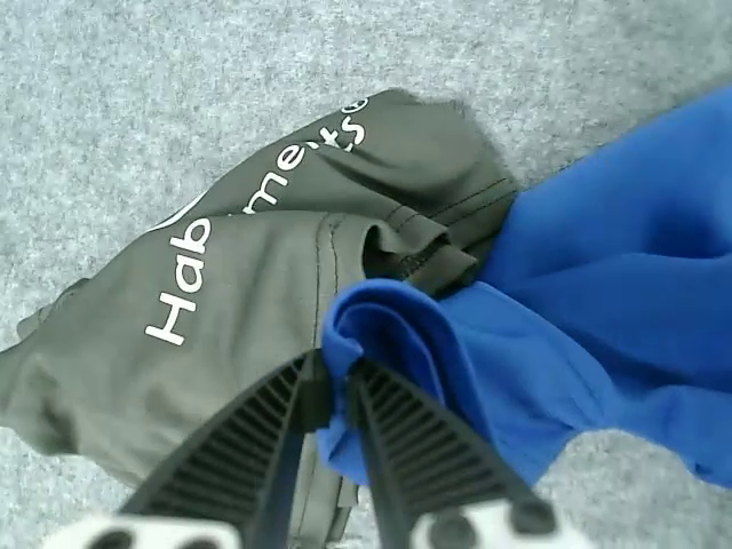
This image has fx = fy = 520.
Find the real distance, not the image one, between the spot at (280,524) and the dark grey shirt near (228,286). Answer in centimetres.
10.8 cm
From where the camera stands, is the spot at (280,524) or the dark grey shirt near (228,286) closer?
The spot at (280,524)
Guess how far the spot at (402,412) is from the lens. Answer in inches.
4.1 in
